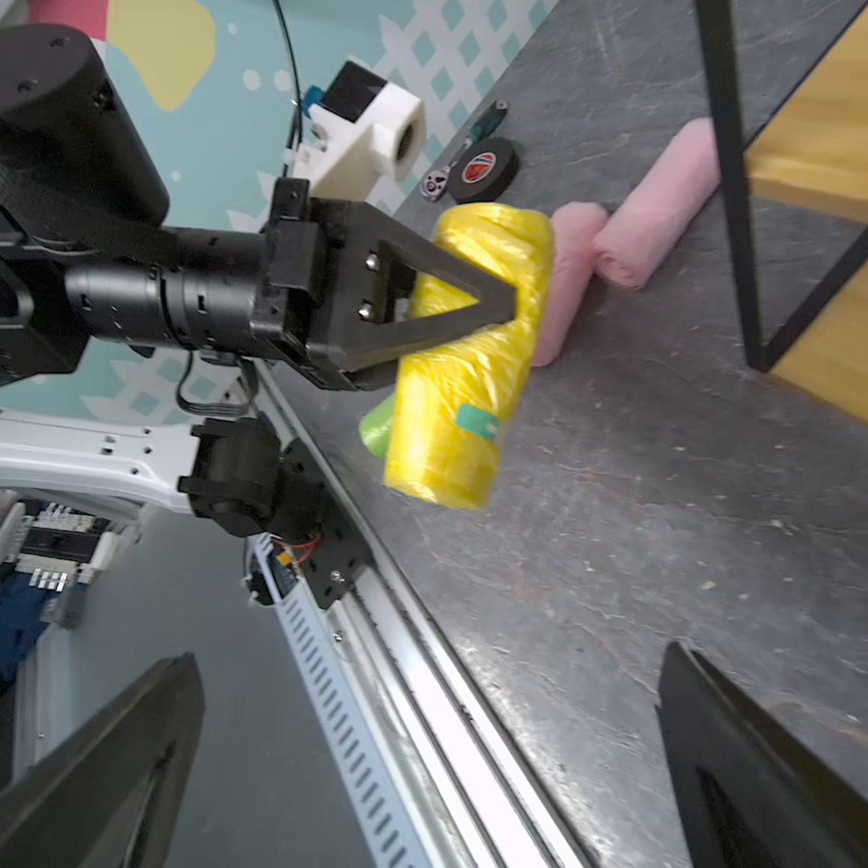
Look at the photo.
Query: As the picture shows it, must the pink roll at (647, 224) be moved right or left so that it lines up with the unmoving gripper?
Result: left
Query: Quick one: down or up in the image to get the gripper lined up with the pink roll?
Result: up
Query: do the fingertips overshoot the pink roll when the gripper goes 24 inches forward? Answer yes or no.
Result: yes
